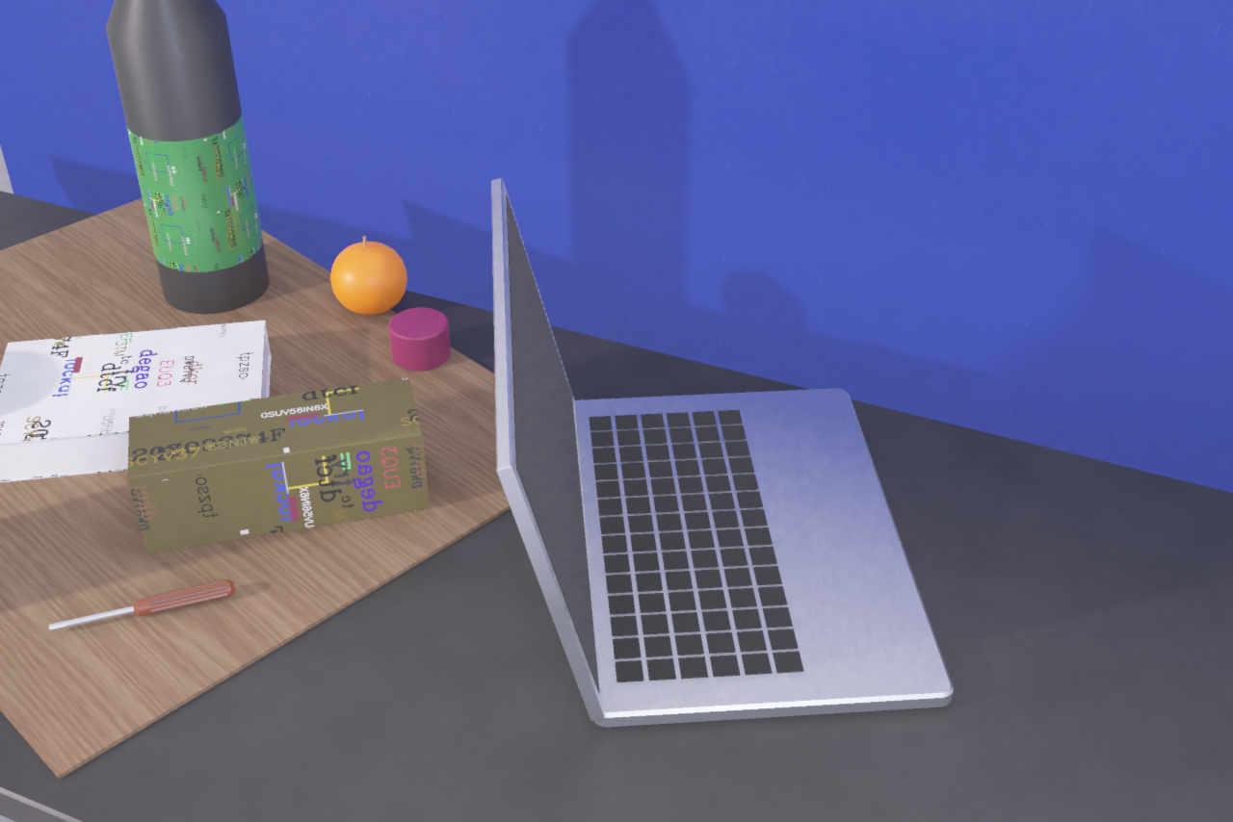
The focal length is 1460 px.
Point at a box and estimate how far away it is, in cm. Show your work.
Position in the image: (275, 464)
Endpoints: (129, 486), (422, 441)
Apparent size = sqrt((422 - 129)^2 + (486 - 441)^2) = 296 px
Real size: about 18.7 cm
Depth = focal length * real size / apparent size = 1460 * 18.7 / 296 = 92.2 cm
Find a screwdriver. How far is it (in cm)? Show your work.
Position in the image: (163, 603)
Endpoints: (49, 627), (234, 586)
Apparent size = sqrt((234 - 49)^2 + (627 - 586)^2) = 189 px
Real size: about 11.3 cm
Depth = focal length * real size / apparent size = 1460 * 11.3 / 189 = 87.3 cm
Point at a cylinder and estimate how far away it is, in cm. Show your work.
Position in the image: (419, 339)
Endpoints: (416, 308), (423, 370)
Apparent size = sqrt((423 - 416)^2 + (370 - 308)^2) = 62 px
Real size: about 5.0 cm
Depth = focal length * real size / apparent size = 1460 * 5.0 / 62 = 117.7 cm
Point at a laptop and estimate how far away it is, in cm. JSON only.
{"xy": [703, 538], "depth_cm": 95.9}
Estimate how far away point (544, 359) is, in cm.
96.2
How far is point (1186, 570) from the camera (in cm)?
95.3
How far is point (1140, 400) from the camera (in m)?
1.34
